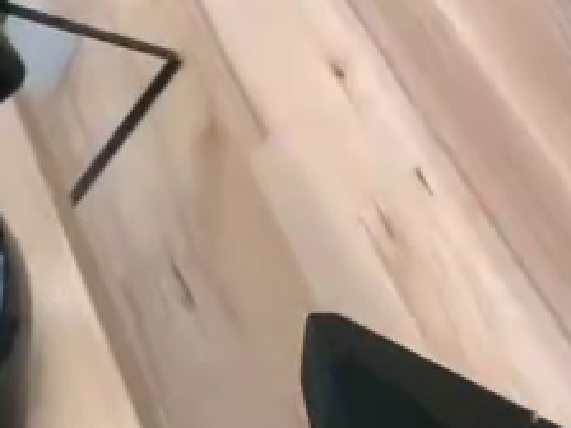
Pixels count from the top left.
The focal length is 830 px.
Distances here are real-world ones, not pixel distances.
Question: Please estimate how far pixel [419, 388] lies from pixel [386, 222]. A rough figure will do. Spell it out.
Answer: three hundred thirty-three millimetres

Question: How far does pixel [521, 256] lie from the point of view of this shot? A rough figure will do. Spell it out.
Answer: three hundred seventy-five millimetres

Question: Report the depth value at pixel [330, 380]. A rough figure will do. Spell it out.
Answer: one hundred millimetres

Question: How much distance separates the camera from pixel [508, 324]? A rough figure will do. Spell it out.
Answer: three hundred seventy-five millimetres

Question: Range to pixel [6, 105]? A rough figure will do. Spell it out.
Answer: three hundred eighty-six millimetres

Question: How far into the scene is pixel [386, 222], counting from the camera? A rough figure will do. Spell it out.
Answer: four hundred nineteen millimetres

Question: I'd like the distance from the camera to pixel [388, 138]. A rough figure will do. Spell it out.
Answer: four hundred twenty-three millimetres

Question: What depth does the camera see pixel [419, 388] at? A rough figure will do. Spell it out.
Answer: eighty-eight millimetres

